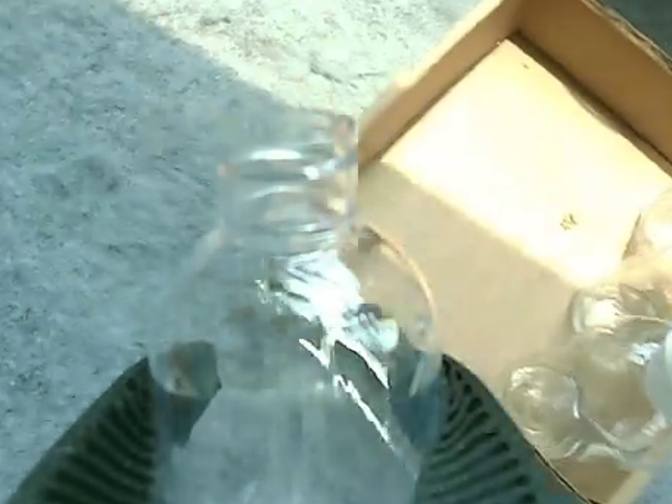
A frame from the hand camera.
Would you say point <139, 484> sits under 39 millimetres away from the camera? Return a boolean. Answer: False
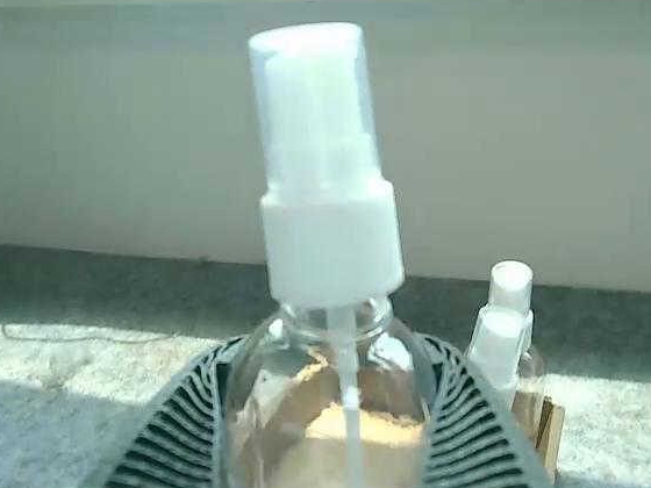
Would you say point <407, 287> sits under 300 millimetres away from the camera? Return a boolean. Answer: False
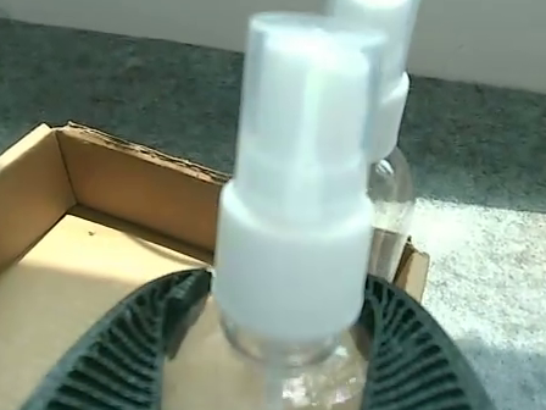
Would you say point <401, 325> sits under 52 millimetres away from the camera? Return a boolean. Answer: False
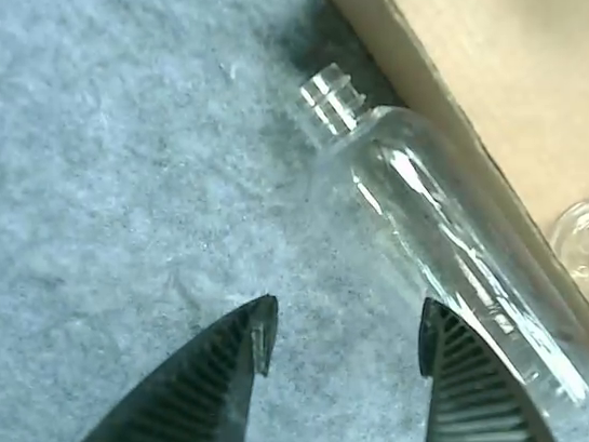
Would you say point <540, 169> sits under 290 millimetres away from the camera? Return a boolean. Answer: True
